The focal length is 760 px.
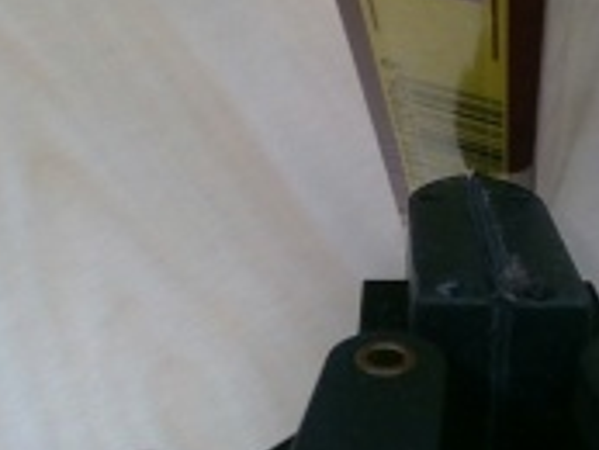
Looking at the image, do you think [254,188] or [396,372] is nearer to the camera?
[396,372]

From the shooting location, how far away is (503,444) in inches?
2.89

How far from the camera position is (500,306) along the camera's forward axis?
70 mm

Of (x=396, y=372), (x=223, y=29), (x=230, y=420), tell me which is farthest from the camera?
(x=223, y=29)

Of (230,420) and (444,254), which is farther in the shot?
(230,420)

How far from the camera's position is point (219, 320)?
13.3 centimetres

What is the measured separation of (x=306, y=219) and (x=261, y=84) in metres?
0.032

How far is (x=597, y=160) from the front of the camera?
0.130 metres

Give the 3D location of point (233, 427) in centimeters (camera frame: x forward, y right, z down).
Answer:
(12.5, -1.0, 3.2)

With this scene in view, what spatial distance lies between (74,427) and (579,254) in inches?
3.51

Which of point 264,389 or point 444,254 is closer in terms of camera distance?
point 444,254

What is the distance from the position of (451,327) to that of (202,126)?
9.0 centimetres

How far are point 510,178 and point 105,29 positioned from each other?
0.346 ft

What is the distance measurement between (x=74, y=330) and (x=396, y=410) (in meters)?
0.090

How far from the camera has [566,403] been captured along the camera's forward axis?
0.234ft

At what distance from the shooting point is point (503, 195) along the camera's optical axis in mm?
89

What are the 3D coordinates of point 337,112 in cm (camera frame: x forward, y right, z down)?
(14.5, 0.8, -2.2)

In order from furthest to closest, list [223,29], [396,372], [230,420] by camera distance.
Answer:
[223,29], [230,420], [396,372]

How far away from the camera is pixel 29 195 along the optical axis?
5.98 inches

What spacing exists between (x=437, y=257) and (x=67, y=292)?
0.085m

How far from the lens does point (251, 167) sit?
144mm

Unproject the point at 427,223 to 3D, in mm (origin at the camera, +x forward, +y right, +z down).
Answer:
(85, 15, 0)

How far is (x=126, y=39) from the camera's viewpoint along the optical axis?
163mm
